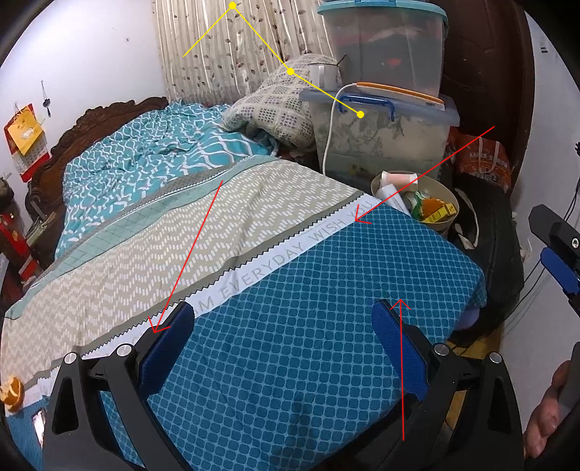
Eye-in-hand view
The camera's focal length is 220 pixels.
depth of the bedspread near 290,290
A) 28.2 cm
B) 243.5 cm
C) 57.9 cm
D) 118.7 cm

A

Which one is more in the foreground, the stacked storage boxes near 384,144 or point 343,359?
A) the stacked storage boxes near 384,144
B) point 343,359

B

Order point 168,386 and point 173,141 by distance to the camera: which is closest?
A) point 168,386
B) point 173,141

A

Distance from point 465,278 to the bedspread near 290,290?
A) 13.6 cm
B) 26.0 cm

B

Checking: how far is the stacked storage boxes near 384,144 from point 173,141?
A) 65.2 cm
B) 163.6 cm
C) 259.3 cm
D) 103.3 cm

D

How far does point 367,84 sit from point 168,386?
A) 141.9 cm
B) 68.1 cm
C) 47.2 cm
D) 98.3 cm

B

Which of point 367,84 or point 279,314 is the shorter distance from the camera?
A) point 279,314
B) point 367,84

A

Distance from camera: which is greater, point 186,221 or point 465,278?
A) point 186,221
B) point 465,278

A

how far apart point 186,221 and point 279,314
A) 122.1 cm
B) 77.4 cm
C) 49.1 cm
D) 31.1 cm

D

